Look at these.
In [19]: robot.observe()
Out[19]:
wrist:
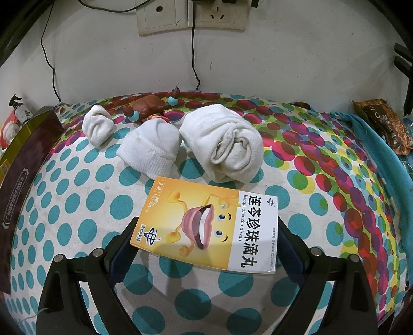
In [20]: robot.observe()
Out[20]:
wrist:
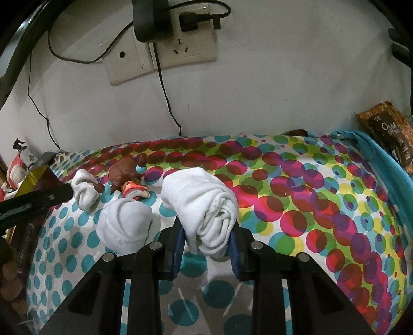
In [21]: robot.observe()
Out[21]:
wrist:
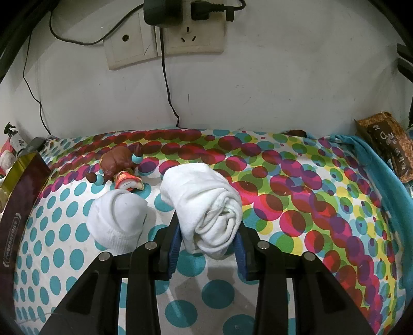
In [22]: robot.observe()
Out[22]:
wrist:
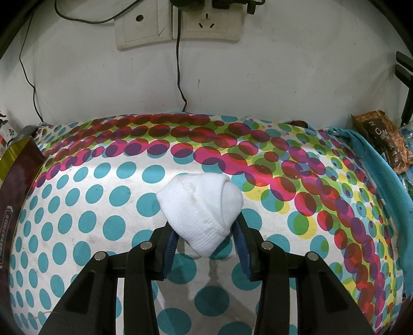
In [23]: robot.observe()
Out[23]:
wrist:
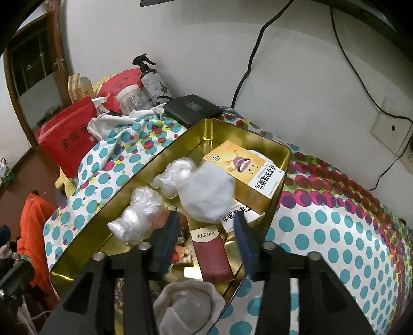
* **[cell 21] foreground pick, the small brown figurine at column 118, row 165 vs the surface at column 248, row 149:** The small brown figurine at column 118, row 165
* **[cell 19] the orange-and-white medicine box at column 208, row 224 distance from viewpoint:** 8.8 cm
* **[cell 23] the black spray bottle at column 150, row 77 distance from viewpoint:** 35.9 cm
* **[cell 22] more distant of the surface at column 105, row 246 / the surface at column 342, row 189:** The surface at column 342, row 189
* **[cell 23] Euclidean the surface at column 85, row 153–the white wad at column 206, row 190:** 34.8 cm
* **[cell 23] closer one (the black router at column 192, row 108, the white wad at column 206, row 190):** The white wad
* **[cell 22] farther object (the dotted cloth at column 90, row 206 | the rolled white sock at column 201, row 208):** The dotted cloth
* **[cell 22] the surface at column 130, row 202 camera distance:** 13.4 cm
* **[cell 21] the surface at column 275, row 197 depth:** 14.8 cm
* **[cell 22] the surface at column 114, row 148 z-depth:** 18.1 cm
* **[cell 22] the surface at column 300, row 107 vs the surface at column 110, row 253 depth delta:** 10.4 cm
